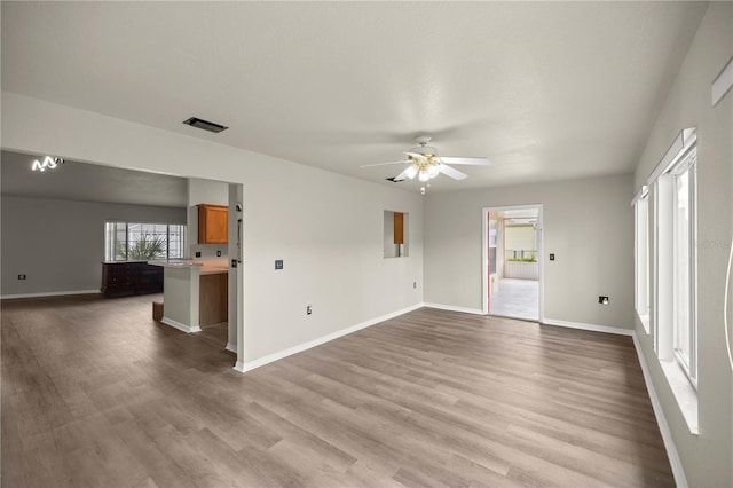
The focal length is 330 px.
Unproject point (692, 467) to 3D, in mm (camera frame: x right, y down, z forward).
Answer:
(1639, 1126, 1639)

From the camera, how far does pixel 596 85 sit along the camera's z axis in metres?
2.08

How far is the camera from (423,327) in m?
5.32

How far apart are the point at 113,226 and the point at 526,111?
1096 cm

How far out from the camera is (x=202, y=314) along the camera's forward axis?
5.14 metres

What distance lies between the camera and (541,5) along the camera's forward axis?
1.36m

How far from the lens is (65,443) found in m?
2.27

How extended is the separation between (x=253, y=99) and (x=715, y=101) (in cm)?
242

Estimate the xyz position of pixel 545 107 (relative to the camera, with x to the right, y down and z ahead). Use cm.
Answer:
(133, -101, 242)

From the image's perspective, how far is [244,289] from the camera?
11.7 feet

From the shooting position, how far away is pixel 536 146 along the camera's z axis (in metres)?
3.37

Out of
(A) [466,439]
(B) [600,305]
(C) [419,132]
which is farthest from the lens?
(B) [600,305]

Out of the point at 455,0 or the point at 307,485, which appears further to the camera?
the point at 307,485

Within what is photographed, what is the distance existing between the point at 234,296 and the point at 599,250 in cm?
541

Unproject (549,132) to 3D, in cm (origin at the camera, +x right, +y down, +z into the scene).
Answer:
(166, -102, 296)

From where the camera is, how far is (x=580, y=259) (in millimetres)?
5207

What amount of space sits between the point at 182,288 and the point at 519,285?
9.39 meters

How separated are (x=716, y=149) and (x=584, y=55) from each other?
805 millimetres

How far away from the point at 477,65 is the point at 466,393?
105 inches

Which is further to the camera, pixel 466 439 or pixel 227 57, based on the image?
pixel 466 439

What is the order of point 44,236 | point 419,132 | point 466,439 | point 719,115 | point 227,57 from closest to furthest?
1. point 719,115
2. point 227,57
3. point 466,439
4. point 419,132
5. point 44,236

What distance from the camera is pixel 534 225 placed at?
1259 centimetres

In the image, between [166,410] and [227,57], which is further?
[166,410]
